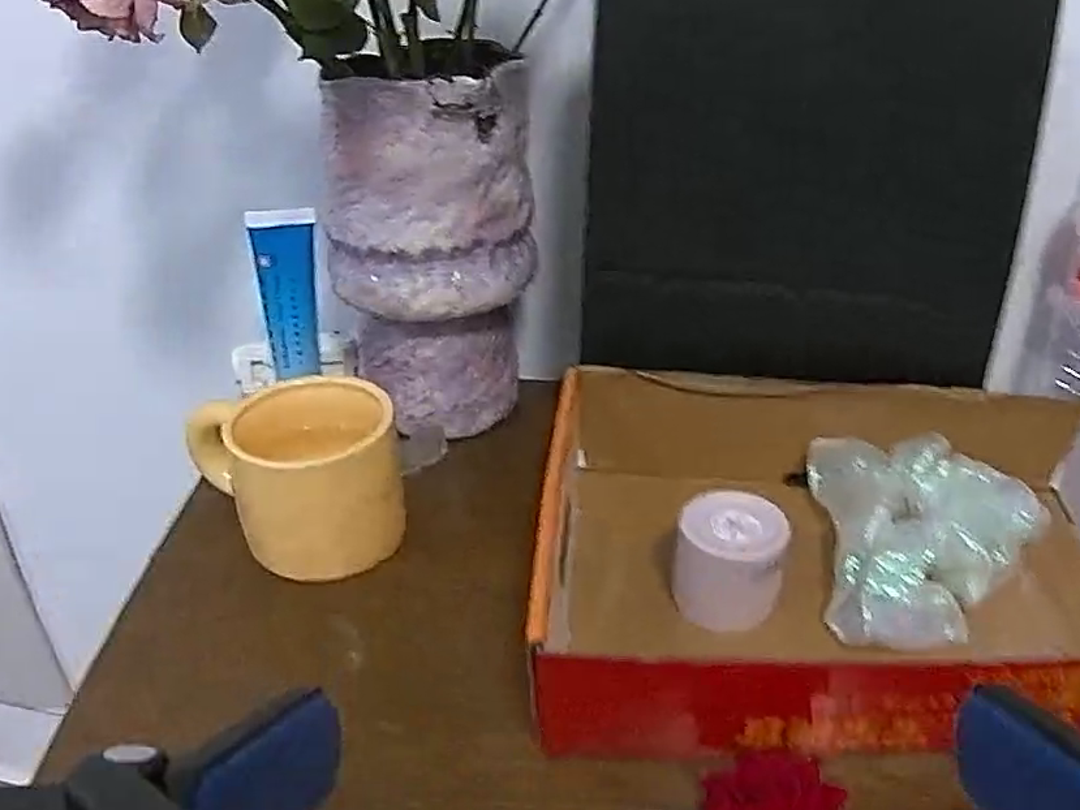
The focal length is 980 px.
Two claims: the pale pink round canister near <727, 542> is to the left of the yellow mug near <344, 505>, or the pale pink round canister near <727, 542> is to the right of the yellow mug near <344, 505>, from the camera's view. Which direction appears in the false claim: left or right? Left
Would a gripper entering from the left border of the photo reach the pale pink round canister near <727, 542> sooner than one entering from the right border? No
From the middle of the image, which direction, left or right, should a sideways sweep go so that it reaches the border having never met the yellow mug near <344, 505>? Right
